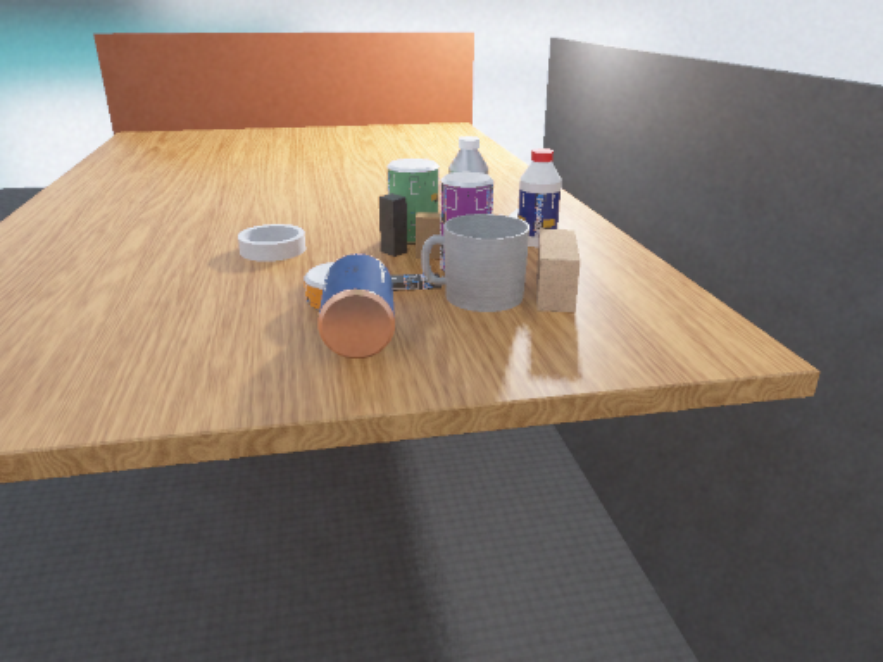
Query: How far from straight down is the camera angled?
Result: 64 degrees
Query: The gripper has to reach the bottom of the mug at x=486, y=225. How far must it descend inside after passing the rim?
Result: 8.2 centimeters
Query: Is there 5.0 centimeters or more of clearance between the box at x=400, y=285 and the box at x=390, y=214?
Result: Yes
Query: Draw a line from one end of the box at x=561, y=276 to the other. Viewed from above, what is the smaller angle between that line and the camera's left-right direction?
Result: 83 degrees
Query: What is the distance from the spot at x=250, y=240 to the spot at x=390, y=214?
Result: 21.3 centimeters
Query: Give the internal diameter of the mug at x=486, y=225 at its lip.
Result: 9.4 centimeters
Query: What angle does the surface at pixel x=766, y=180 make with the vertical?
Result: 0 degrees
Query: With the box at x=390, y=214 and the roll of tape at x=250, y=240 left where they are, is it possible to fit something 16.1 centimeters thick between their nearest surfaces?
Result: No
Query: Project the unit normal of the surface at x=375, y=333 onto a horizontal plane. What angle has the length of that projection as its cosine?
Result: 0 degrees
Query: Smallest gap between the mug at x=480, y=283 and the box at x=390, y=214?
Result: 13.1 centimeters
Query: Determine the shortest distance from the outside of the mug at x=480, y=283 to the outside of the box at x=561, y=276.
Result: 1.4 centimeters
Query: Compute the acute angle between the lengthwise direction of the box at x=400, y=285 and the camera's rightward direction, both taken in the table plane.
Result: 8 degrees
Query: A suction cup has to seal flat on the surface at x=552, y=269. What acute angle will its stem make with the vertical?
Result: 89 degrees
